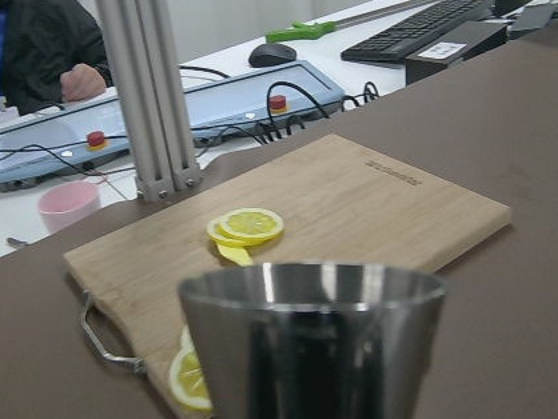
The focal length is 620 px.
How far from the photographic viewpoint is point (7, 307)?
0.541 m

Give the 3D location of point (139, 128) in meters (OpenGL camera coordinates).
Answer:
(-0.142, 0.082, -0.622)

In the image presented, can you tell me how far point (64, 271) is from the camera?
0.576 metres

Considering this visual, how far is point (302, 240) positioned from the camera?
545 millimetres

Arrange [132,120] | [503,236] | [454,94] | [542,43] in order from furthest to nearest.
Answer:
1. [542,43]
2. [454,94]
3. [132,120]
4. [503,236]

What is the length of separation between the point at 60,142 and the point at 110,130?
85mm

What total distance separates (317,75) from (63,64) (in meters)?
0.685

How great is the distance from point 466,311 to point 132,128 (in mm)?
358

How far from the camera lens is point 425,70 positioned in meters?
1.041

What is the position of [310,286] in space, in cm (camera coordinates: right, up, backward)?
(0.8, -2.0, -16.5)

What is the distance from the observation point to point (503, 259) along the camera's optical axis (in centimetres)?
51.9

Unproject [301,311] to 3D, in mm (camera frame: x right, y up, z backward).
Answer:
(4, -19, -119)

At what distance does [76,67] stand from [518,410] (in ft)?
3.730

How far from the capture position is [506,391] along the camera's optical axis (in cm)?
40.9

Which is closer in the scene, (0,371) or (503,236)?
(0,371)

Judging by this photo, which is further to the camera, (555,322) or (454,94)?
(454,94)

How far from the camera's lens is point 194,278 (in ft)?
0.500

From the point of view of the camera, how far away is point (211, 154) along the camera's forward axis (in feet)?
3.196

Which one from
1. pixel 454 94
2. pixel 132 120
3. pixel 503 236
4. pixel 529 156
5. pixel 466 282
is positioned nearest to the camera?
pixel 466 282

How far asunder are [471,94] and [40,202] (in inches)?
22.17

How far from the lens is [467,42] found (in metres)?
1.086

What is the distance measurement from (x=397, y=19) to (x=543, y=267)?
3.678 ft

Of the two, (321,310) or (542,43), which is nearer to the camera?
(321,310)
